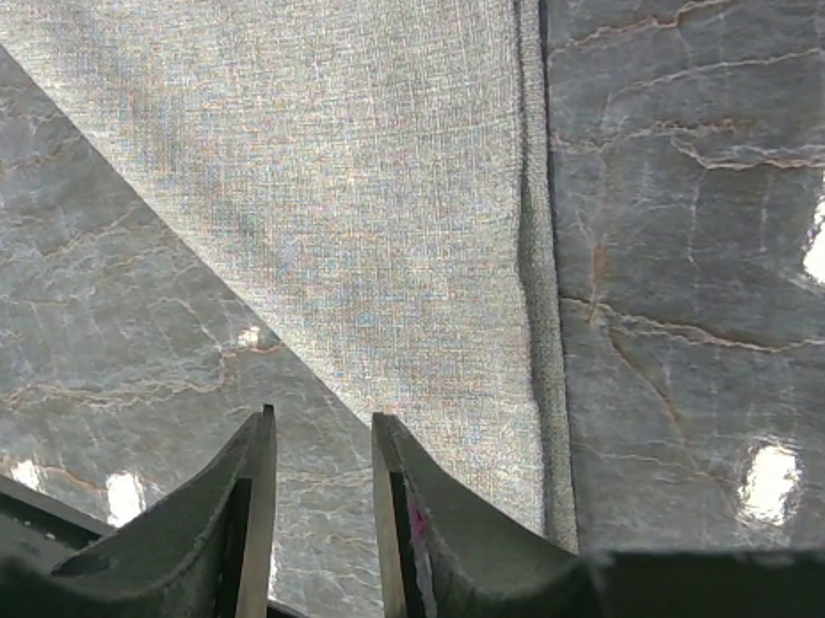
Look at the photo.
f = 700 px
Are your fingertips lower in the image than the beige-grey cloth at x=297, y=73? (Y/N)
Y

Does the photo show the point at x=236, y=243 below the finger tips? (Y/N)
N

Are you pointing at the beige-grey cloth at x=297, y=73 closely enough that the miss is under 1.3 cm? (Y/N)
N

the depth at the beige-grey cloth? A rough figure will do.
About 18 cm

